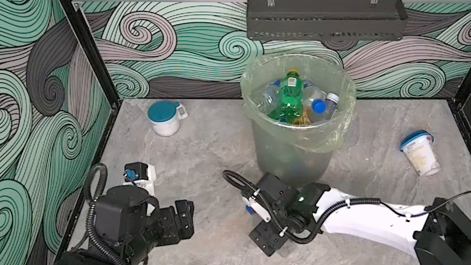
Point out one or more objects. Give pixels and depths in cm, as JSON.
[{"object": "white jar with teal lid", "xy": [165, 116], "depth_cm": 108.4}]
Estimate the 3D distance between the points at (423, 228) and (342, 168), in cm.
57.3
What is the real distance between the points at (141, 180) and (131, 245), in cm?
11.1
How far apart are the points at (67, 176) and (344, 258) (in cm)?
77.4
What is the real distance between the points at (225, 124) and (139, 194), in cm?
65.9
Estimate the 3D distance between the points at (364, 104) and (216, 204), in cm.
59.6
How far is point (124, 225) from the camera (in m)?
0.491
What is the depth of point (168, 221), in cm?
60.6
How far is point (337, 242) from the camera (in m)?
0.915
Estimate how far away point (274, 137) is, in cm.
86.9
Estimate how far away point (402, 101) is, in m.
1.236
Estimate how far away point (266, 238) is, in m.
0.770
